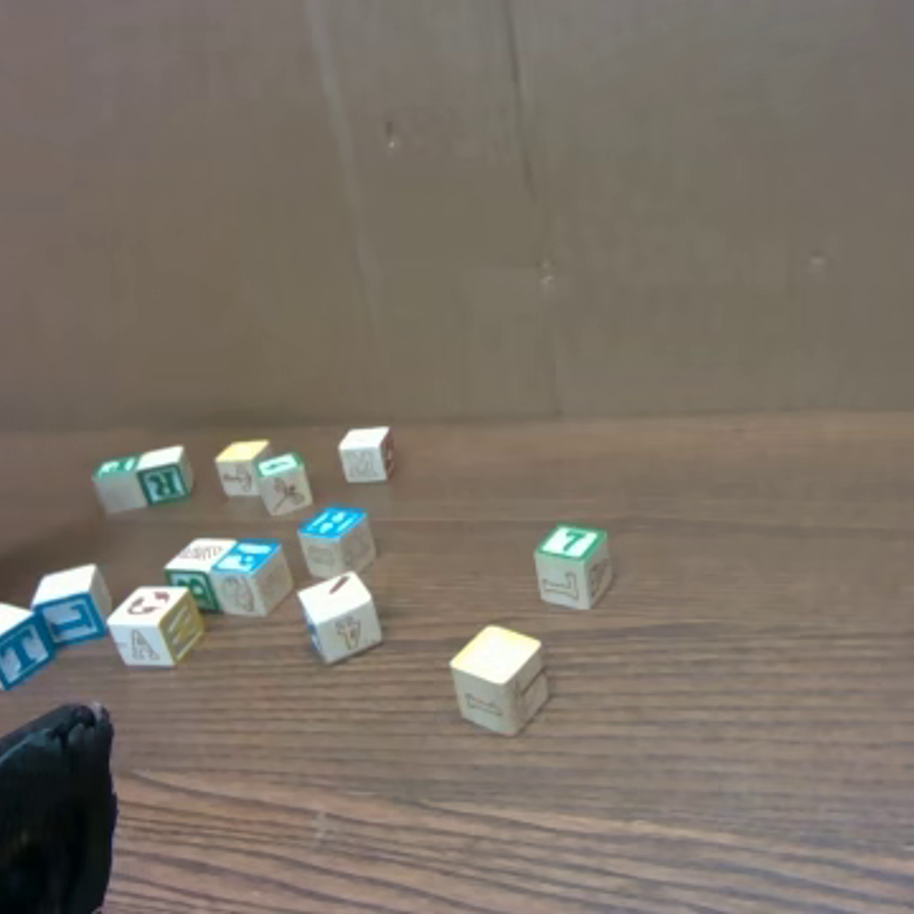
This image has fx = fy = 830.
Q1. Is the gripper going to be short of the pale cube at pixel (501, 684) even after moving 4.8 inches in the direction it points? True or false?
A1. true

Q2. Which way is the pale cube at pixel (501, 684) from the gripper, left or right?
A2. left

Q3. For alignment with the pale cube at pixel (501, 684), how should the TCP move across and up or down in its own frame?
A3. 0.8 inches left; 6.2 inches down

